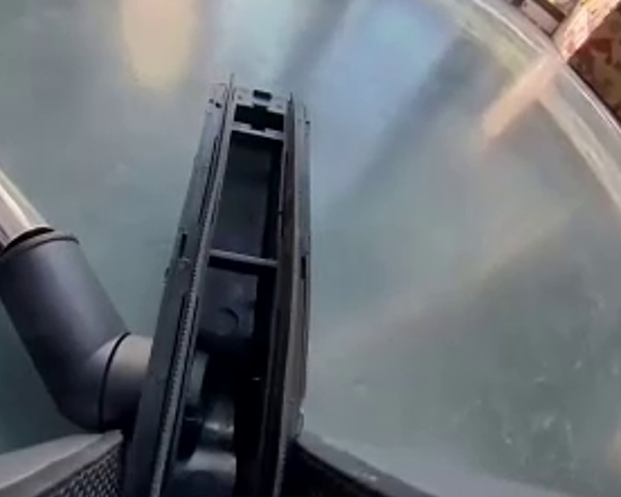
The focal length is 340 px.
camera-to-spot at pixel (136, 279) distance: 14cm.
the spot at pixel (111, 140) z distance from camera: 17cm.
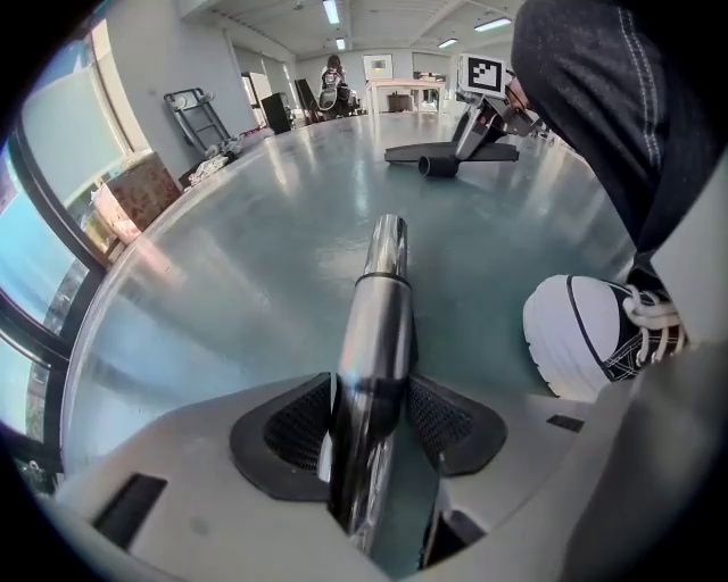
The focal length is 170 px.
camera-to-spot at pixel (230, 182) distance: 51cm.
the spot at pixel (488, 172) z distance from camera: 29cm.
